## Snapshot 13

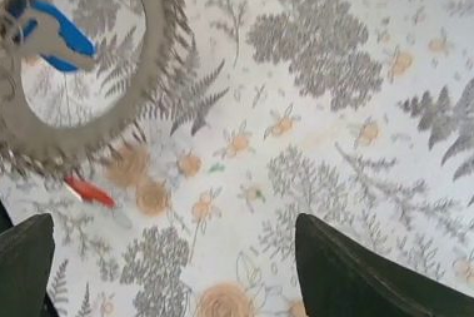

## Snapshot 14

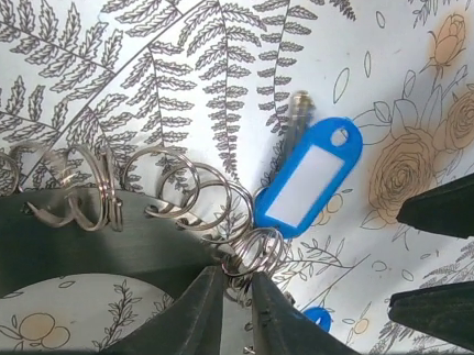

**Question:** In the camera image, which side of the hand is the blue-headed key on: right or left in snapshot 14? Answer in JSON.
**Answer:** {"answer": "right"}

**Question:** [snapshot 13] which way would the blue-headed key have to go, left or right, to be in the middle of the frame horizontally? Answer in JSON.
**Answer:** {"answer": "right"}

